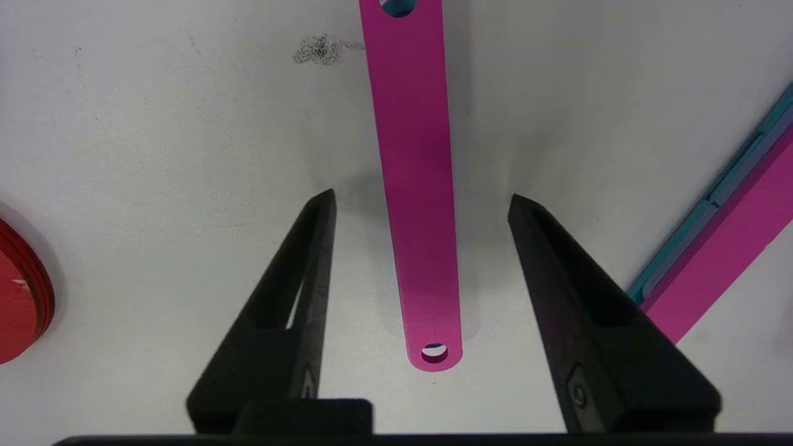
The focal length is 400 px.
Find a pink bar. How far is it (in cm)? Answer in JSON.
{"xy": [414, 155], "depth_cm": 11.2}
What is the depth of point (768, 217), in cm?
12.0
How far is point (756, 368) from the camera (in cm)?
16.4
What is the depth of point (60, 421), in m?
0.168
